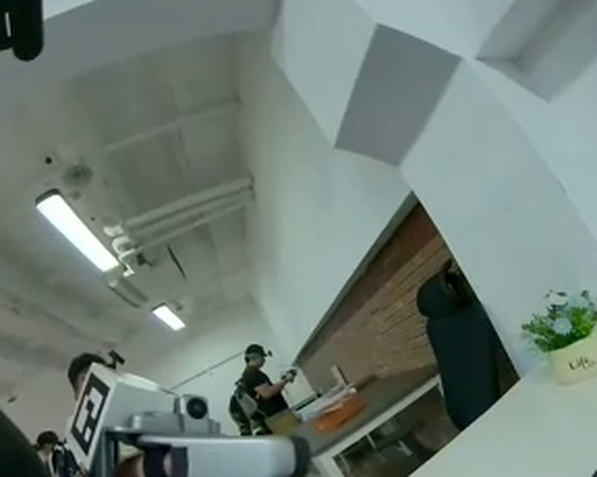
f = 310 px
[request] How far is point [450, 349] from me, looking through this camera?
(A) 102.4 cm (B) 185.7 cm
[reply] A
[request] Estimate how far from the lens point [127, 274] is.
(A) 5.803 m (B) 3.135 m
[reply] B
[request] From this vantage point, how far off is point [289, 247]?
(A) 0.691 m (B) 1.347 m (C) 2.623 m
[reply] C
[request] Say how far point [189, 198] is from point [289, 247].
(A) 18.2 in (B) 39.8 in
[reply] B
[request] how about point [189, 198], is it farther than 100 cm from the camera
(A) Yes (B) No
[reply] A
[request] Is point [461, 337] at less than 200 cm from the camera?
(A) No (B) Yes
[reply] B
